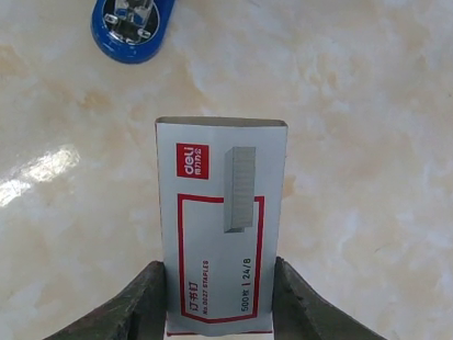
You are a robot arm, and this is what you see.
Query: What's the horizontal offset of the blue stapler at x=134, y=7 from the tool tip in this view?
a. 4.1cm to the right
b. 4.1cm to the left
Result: b.
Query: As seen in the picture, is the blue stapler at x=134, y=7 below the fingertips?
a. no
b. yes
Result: a.
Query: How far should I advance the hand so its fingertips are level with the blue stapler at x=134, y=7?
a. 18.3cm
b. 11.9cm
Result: b.
